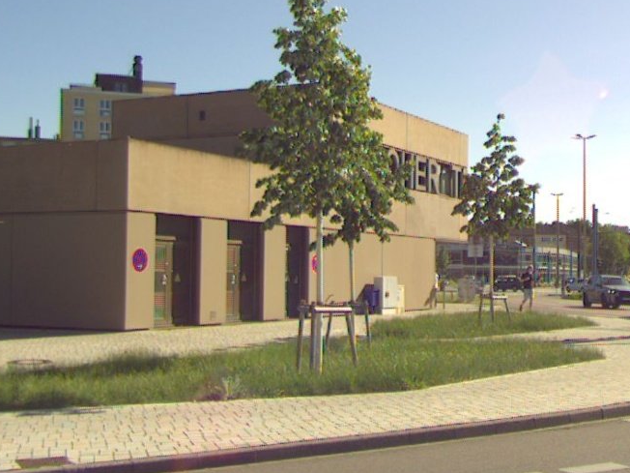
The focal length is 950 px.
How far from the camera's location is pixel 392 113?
36.6m

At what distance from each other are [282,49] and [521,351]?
6.30 m

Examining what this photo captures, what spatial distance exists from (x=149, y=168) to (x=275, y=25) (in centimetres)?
1135

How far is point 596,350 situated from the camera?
17.3 metres

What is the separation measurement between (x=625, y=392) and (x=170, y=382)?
553 centimetres

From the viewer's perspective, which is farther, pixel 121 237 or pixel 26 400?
pixel 121 237

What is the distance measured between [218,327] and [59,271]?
4.37m

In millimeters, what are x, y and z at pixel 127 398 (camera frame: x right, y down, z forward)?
(-2153, 1808, 11442)

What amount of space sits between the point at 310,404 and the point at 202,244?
16791 millimetres

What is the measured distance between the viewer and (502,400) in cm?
1001

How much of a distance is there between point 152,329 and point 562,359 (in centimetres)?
1073

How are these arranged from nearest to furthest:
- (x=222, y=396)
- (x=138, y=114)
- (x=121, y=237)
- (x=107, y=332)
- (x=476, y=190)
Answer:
(x=222, y=396) < (x=107, y=332) < (x=121, y=237) < (x=476, y=190) < (x=138, y=114)

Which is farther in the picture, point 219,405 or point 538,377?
point 538,377

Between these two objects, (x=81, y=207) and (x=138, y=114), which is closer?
(x=81, y=207)

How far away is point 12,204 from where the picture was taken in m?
25.8

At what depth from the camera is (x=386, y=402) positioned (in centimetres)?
1005

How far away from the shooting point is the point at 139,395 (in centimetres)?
1166

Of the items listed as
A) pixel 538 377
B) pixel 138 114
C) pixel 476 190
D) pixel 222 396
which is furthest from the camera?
pixel 138 114

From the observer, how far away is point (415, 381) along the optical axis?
12.2 m

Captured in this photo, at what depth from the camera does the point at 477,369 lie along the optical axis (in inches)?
549

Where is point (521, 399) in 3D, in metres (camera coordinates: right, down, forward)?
(2.22, 1.68, 10.01)

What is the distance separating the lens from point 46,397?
37.5ft

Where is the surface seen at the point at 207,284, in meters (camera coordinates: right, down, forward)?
(-2.88, 1.27, 26.66)
